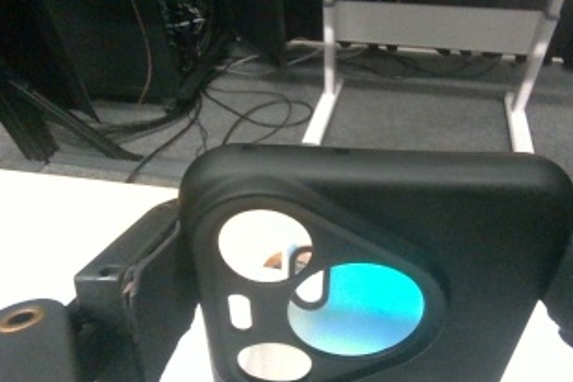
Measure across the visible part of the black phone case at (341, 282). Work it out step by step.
Actual size ~ 7.2 cm
Edge pixels: (197, 282), (547, 282)
Size in pixels = 547 - 197 = 350 px
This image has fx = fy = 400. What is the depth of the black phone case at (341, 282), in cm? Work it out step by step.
Depth = focal length * actual size / size in pixels = 400 * 7.2 / 350 = 8.2 cm
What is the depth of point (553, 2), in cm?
127.5
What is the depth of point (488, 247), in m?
0.08
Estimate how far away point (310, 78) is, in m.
1.83
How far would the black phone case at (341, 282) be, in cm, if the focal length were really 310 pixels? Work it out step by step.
Depth = focal length * actual size / size in pixels = 310 * 7.2 / 350 = 6.4 cm
